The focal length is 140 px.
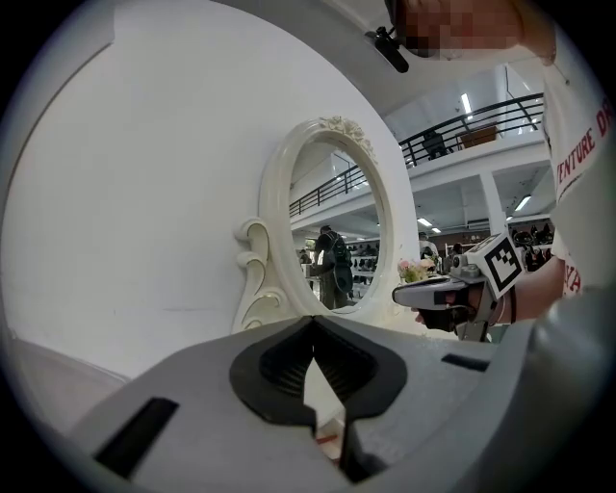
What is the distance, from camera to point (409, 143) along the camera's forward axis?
93.69 inches

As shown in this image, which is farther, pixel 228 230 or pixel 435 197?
pixel 435 197

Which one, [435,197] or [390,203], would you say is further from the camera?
[435,197]

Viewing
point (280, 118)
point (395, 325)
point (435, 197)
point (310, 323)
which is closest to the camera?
point (310, 323)

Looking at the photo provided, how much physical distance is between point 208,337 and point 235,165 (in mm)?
362

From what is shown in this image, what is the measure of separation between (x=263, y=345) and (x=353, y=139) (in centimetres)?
60.7

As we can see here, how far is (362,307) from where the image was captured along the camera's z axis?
17.34 inches

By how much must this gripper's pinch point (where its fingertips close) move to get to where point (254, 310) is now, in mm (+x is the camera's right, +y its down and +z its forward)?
(-105, 62, 131)

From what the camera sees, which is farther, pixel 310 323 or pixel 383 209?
pixel 383 209

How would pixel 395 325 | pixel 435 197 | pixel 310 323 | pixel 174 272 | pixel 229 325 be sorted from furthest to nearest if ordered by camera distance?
pixel 435 197, pixel 395 325, pixel 229 325, pixel 174 272, pixel 310 323

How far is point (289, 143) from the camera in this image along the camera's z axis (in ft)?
0.973

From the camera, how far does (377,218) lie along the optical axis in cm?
58.5

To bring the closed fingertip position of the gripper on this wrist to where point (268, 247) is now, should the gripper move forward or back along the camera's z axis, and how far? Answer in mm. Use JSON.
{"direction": "forward", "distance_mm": 148}

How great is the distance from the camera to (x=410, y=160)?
2.452 meters

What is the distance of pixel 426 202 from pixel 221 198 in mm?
4076

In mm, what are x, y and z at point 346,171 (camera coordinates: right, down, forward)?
(136, -271, 486)

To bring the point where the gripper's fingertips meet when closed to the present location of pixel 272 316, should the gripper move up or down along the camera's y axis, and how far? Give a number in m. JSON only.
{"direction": "down", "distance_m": 0.082}

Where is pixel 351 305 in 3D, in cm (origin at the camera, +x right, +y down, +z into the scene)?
(13.8, 19.0, 43.6)

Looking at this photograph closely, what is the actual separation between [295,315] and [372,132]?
91.7 cm

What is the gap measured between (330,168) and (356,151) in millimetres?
164

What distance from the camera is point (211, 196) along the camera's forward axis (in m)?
0.250

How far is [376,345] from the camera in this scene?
0.210 feet

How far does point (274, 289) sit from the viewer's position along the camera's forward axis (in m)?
0.263

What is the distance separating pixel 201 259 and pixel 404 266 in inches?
29.34

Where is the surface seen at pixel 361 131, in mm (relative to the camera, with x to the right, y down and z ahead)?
(196, -427, 439)

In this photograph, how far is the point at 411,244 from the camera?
70.2 cm

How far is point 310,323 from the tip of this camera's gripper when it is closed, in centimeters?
1.4
